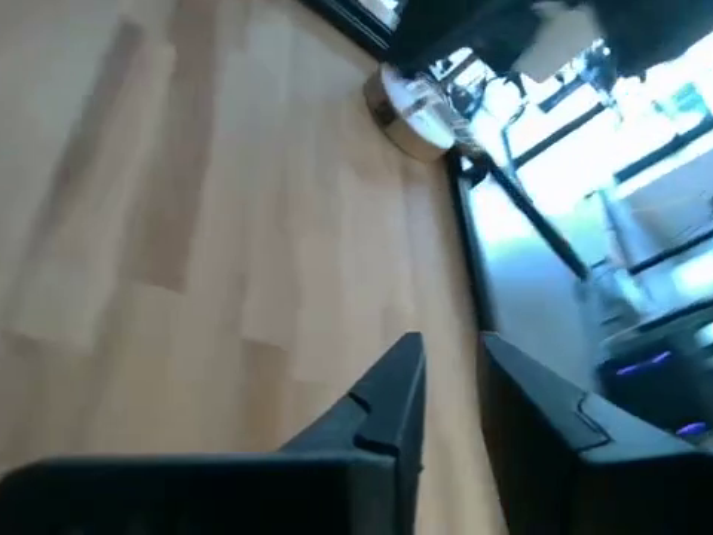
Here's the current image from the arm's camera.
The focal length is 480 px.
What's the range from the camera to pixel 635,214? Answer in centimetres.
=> 409.6
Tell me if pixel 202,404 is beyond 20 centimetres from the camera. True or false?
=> True.
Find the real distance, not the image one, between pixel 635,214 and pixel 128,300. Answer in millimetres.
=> 4656
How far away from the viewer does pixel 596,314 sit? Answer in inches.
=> 139.3
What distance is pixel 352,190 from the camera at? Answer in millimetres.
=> 501
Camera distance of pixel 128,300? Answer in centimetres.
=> 30.3
